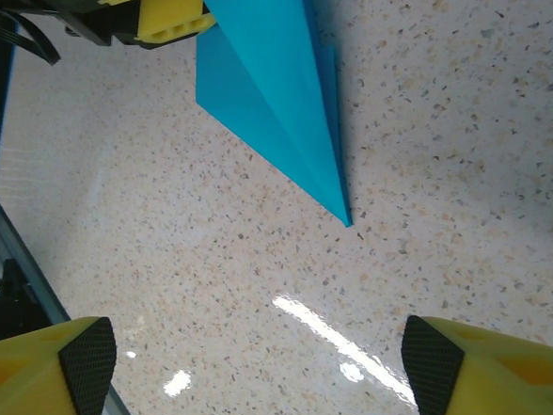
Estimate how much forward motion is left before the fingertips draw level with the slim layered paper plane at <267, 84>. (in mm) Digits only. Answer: 127
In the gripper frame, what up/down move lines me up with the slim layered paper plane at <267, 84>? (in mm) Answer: up 41
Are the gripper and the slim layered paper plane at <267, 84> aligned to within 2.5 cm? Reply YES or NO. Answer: NO
